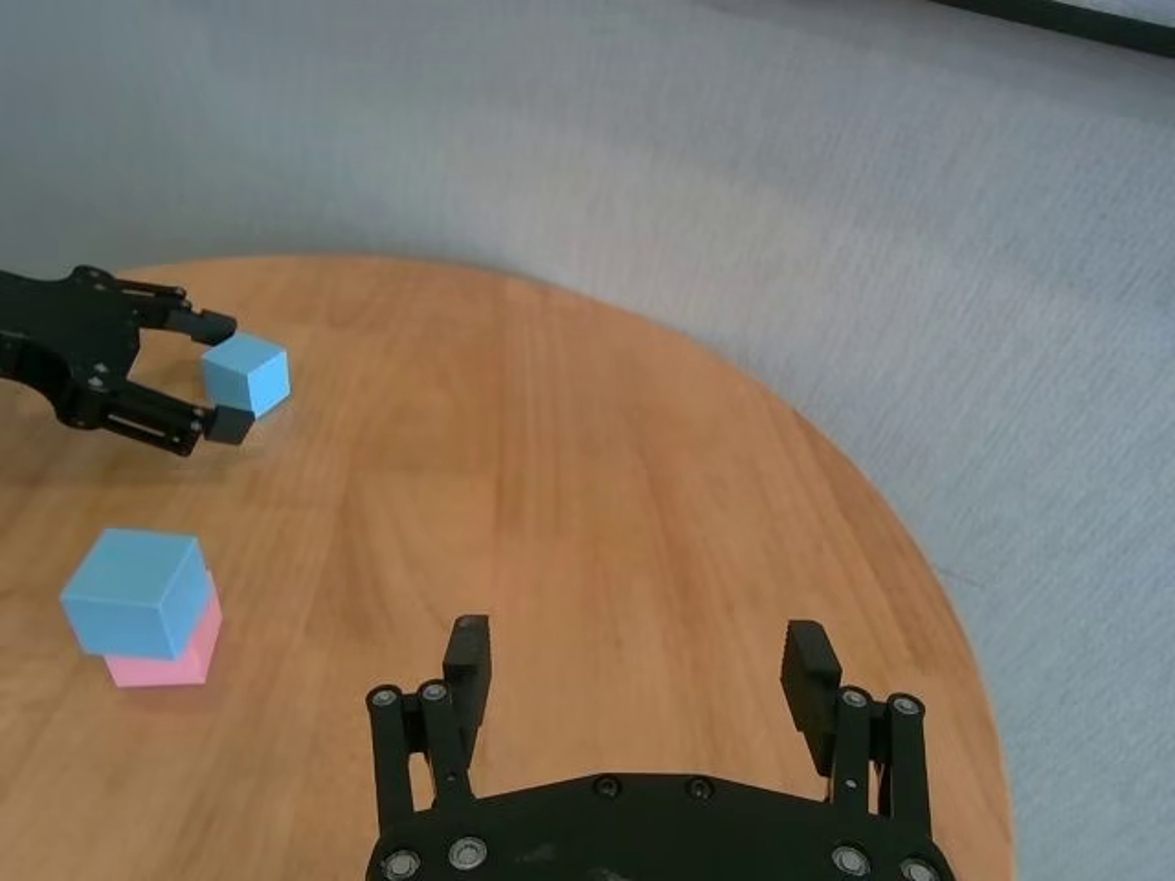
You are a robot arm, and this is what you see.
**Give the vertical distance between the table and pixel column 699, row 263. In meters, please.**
Its height is 0.055 meters.

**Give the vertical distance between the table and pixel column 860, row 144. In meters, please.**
Its height is 0.158 meters.

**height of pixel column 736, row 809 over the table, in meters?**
It's 0.156 meters up.

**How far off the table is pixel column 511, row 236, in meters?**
It's 0.027 meters up.

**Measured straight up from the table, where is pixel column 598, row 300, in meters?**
It's 0.000 meters up.

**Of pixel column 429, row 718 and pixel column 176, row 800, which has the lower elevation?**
Pixel column 176, row 800 is lower.

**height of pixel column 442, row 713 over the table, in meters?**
It's 0.133 meters up.

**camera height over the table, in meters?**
It's 0.258 meters up.

